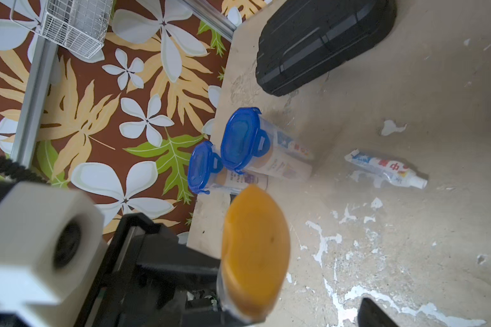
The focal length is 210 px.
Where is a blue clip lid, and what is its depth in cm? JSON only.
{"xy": [204, 163], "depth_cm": 36.9}
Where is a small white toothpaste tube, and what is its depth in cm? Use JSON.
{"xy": [390, 170], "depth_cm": 27.4}
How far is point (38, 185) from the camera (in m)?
0.077
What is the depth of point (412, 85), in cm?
28.0
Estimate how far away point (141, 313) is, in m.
0.133
